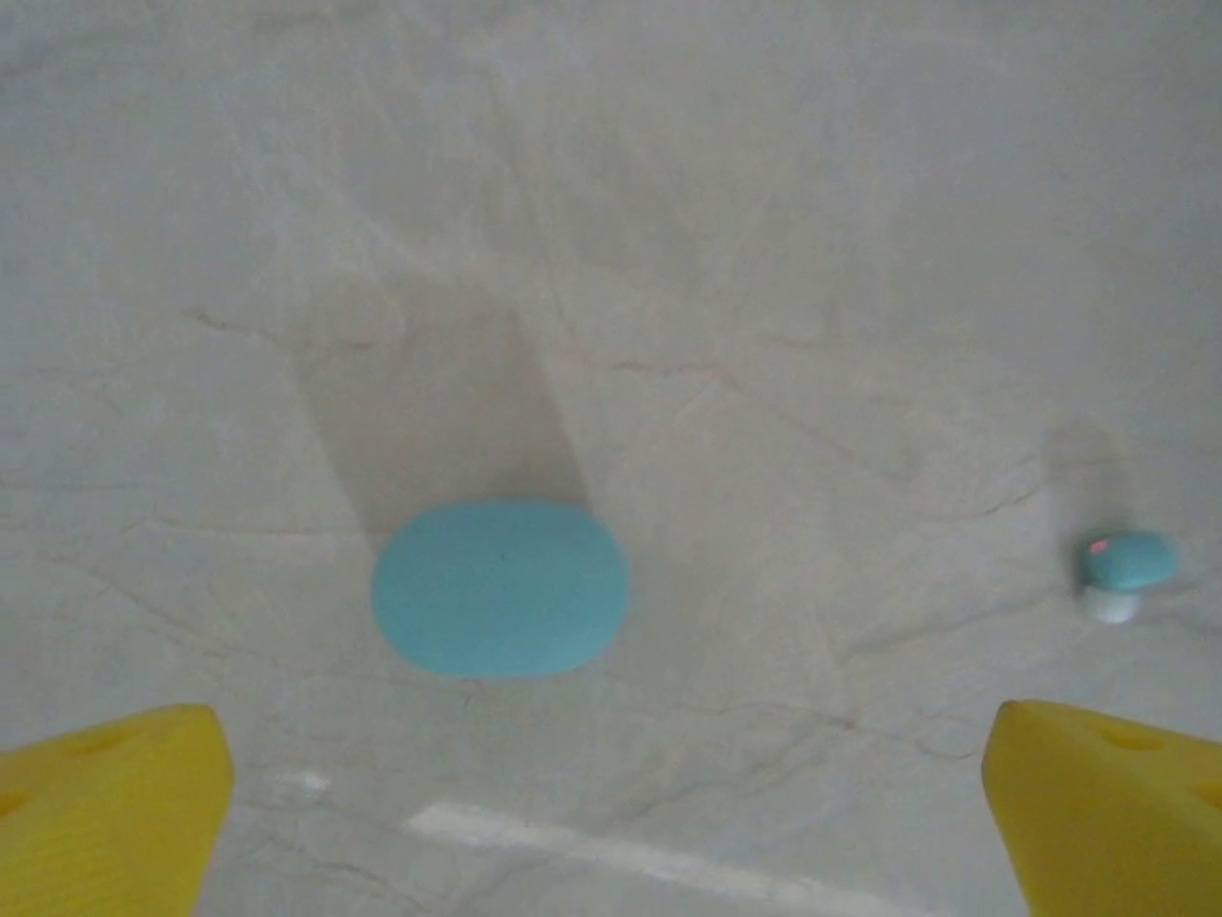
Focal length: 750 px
From end to end, how long is the light-blue rounded charging case seen at (489, 591) in cm? Roughly is fine. Digits only. Answer: 6
Would you say the light-blue rounded charging case seen at (489, 591) is wider than 2 cm? Yes or no? Answer: yes
